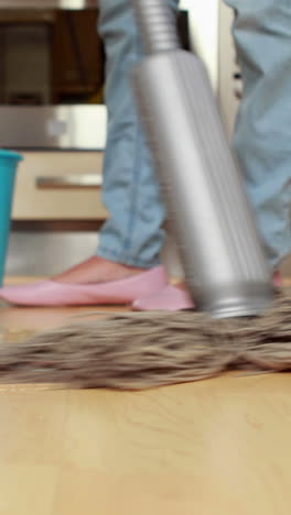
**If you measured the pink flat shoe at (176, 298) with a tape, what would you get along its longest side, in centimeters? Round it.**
Roughly 23 centimeters.

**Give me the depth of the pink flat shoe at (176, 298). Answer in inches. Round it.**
Roughly 57 inches.

